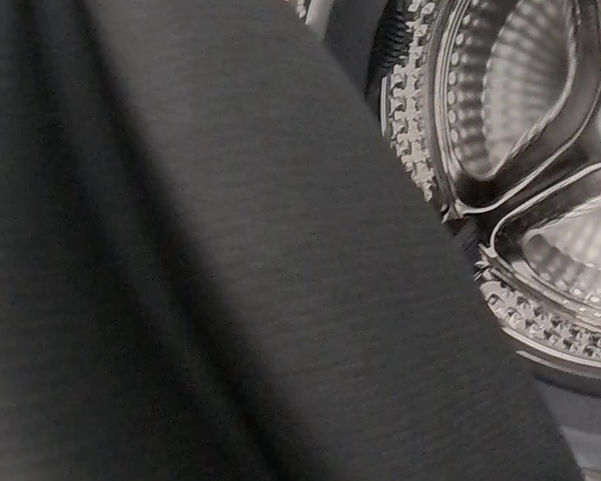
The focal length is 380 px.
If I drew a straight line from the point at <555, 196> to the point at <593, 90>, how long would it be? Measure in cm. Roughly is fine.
Roughly 13 centimetres in a straight line.
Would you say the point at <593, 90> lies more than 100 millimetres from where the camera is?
yes
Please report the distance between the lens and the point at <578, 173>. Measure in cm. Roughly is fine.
Close to 35 centimetres.
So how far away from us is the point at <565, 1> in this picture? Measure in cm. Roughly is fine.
The camera is 30 centimetres from the point at <565, 1>.
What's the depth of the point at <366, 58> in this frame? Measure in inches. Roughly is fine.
9 inches from the camera.
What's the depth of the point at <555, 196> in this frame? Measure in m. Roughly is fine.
0.38 metres or so.
